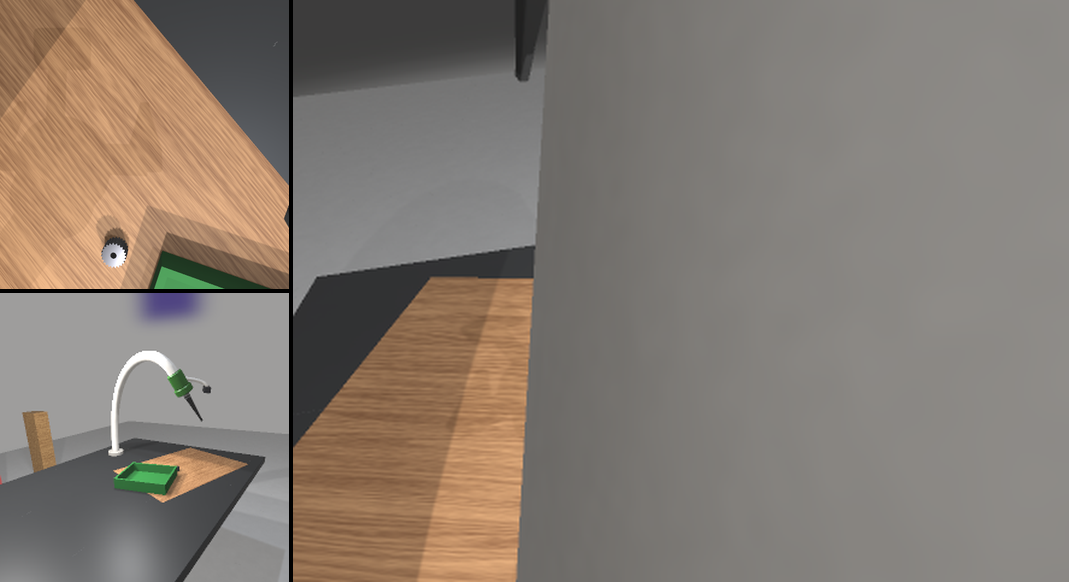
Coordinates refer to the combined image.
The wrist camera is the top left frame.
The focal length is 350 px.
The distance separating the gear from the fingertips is 9.9in.
